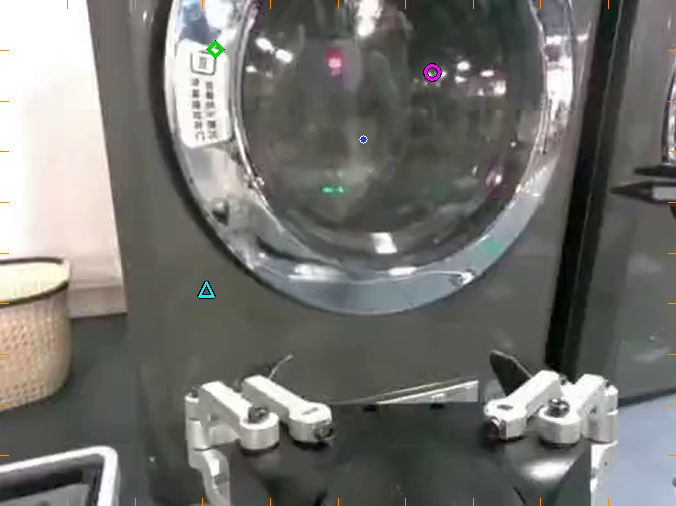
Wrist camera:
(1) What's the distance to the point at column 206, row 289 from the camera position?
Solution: 58.4 cm
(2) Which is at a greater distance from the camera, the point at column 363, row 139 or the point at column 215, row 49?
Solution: The point at column 363, row 139
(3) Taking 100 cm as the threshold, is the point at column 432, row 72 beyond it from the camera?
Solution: No
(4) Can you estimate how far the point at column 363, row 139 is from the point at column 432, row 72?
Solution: 13.8 cm
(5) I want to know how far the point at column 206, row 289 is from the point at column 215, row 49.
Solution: 27.9 cm
